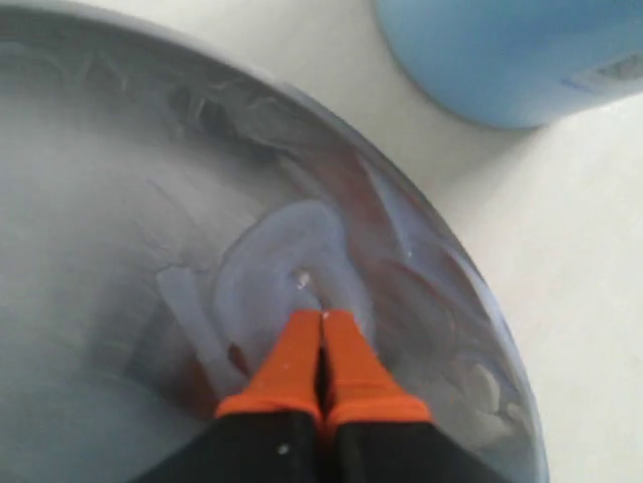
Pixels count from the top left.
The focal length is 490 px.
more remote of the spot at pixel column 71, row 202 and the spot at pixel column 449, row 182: the spot at pixel column 449, row 182
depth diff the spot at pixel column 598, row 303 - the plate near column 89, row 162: 1.8 in
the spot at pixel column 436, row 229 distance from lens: 5.0 in
